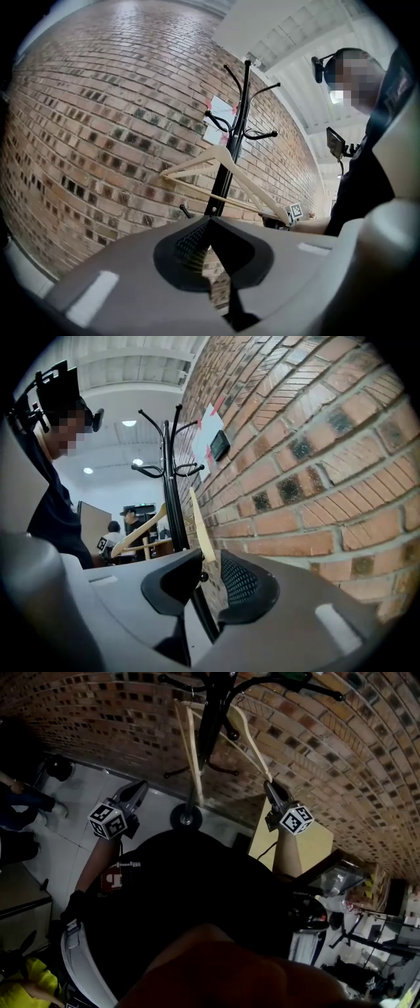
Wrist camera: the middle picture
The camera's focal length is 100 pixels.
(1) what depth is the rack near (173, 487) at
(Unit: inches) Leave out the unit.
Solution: 13.2
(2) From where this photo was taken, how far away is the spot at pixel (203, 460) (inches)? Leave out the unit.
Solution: 19.1
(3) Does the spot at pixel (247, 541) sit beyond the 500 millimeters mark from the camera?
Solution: Nope.
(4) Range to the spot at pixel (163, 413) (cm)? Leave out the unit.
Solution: 91.4
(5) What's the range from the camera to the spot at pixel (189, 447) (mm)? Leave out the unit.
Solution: 661
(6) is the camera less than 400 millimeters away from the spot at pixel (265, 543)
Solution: Yep.
